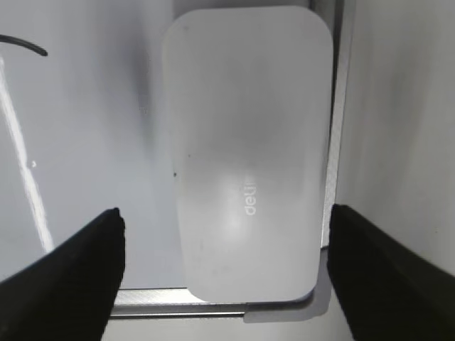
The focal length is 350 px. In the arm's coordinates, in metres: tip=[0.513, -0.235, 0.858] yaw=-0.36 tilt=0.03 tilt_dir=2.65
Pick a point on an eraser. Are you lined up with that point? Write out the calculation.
Eraser: at (249, 149)
Spot straight below the gripper: (226, 198)
Offset right in the image ≈ 0.009 m
Offset up in the image ≈ 0.022 m
Image right, in the arm's axes = (cos(yaw), sin(yaw)) = (cos(-0.36), sin(-0.36)) = (0.936, -0.352)
Image up, in the arm's axes = (-sin(yaw), cos(yaw)) = (0.352, 0.936)
Move = offset right · image right + offset up · image up = 0.009 · (0.936, -0.352) + 0.022 · (0.352, 0.936) = (0.016, 0.017) m
Target = tip + move = (0.513, -0.235) + (0.016, 0.017) = (0.529, -0.218) m
Length of the move = √(0.016² + 0.017²) = 0.023 m
Lined up (within 0.02 m)? 0.023 ≥ 0.02, so no
